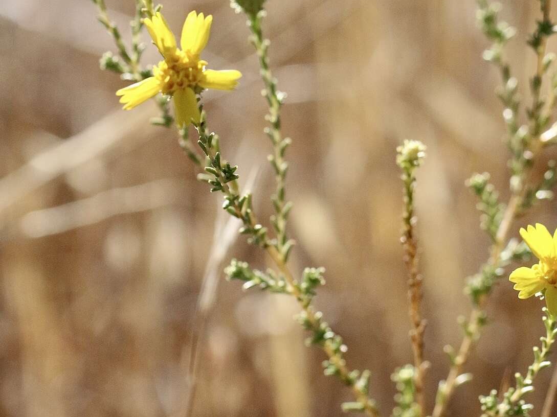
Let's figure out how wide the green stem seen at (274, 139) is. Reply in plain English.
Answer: Side to side, the width of the green stem seen at (274, 139) is about 2 mm.
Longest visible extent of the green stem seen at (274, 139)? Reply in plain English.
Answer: Based on the photo, the length of the green stem seen at (274, 139) is estimated at 29 mm.
